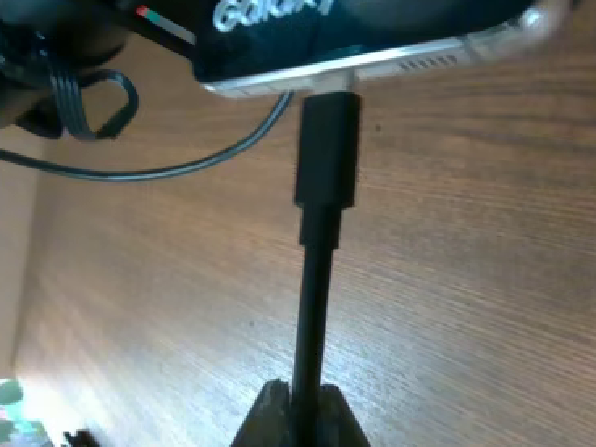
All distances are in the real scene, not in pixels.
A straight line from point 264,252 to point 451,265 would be 14.6 centimeters long.
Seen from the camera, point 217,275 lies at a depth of 39.4 centimeters.
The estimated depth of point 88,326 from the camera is 59.3 centimeters.
